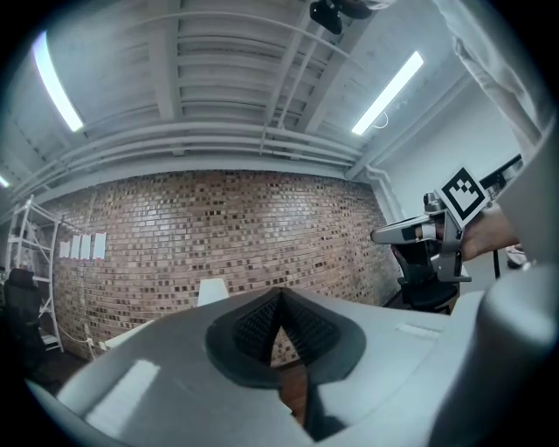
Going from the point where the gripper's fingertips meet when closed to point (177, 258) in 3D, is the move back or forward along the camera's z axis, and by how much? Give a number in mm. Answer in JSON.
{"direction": "forward", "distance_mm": 949}

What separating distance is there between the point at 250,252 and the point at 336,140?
7.893 feet

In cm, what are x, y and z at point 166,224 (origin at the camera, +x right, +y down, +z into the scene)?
(-115.9, 1.6, 111.9)

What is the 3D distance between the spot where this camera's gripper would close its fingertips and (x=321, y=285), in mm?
1560

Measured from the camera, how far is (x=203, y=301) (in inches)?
26.01

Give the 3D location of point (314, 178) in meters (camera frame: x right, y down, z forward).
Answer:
(0.564, -0.720, 2.017)

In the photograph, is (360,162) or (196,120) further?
(360,162)

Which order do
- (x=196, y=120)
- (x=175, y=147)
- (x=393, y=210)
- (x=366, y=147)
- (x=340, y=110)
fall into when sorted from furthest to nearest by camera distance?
(x=366, y=147) > (x=393, y=210) > (x=340, y=110) > (x=196, y=120) > (x=175, y=147)

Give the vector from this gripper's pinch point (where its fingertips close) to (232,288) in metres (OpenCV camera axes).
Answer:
(-0.443, 0.565, 1.024)

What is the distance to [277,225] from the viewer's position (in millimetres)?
1518

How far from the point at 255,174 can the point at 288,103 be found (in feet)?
3.078

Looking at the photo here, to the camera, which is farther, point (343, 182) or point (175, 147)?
point (343, 182)

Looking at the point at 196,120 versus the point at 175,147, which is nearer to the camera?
the point at 175,147

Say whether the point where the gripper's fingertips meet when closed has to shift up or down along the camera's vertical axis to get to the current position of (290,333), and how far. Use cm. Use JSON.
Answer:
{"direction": "down", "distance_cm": 3.9}

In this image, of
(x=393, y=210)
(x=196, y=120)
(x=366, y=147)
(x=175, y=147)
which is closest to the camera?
(x=175, y=147)

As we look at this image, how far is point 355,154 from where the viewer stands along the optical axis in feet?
6.856

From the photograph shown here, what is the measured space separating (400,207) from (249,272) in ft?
8.956

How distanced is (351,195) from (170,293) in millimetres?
2902

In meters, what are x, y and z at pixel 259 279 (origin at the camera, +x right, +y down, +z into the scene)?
(-0.189, 0.564, 1.244)

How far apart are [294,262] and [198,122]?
1.841m

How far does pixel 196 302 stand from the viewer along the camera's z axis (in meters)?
0.984

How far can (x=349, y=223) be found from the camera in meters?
1.938

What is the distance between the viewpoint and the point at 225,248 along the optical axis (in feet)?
4.092

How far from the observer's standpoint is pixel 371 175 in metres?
2.170

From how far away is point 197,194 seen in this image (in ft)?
4.403

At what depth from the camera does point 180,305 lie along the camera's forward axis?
0.922m

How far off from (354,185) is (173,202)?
9.632ft
